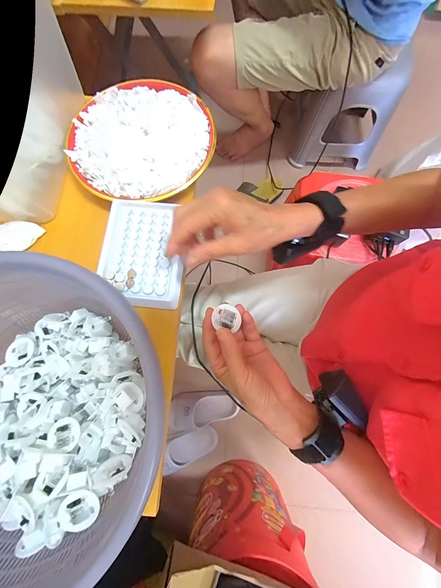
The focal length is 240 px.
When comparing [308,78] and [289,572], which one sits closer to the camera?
[289,572]

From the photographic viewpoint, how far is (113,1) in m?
0.456

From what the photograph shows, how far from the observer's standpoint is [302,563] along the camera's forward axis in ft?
1.352

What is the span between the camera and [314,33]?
54.1cm

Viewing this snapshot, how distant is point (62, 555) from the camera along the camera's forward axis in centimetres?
20.1

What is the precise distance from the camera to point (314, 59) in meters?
0.565

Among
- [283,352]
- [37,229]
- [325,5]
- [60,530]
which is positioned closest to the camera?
[60,530]

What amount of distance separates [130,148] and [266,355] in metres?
0.347

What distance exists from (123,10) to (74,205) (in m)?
0.421

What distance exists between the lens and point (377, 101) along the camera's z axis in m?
0.723

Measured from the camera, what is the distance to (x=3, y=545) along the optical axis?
22.6cm

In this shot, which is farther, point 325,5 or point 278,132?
point 278,132

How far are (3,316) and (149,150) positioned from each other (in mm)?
291

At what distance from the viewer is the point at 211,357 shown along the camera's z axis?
27.6 cm

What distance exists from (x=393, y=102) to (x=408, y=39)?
18.1 centimetres

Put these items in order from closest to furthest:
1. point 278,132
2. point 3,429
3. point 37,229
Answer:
point 3,429 → point 37,229 → point 278,132

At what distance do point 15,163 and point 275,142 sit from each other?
0.993 m

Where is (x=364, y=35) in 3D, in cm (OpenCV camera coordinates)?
(33.3, -59.6, 55.3)

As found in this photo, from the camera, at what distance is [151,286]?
0.969 ft

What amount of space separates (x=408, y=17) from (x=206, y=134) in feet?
1.979

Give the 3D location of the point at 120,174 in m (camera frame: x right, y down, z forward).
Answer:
(-0.140, -0.168, 0.337)

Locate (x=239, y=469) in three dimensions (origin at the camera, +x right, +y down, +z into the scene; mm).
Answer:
(53, 488, 666)

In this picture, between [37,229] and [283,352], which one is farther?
[283,352]
